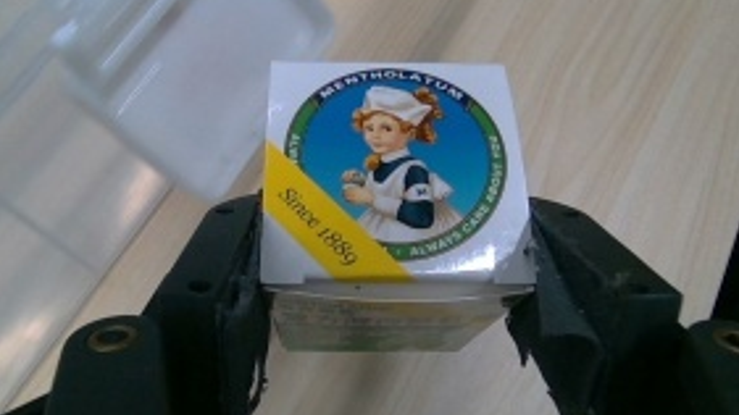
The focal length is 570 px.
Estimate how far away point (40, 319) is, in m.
0.191
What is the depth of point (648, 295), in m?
0.069
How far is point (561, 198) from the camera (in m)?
0.213
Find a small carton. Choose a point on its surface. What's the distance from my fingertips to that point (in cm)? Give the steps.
Where the fingertips would meet: at (393, 250), depth: about 11.4 cm
Small carton: at (395, 266), depth: about 8.1 cm
Forward = object depth - fingertip depth = 8.1 - 11.4 = -3.3 cm
Right of the fingertips: about -0.2 cm
Down from the fingertips: about 0.0 cm
Straight-line distance = sqrt(forward^2 + right^2 + down^2) = sqrt((-3.3)^2 + (-0.2)^2 + 0.0^2) = 3.3 cm
